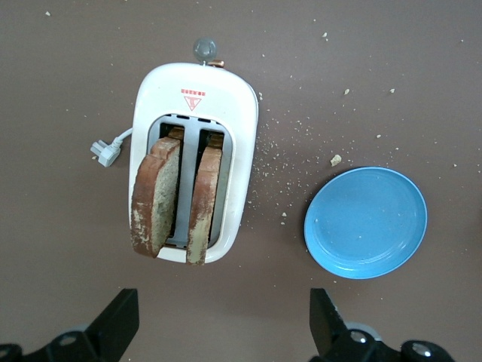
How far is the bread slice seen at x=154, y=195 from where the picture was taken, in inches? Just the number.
9.8

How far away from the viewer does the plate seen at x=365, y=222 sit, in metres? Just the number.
0.488

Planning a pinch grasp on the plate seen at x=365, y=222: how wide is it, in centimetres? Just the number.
19.6

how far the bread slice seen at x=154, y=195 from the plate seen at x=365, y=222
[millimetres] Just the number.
373

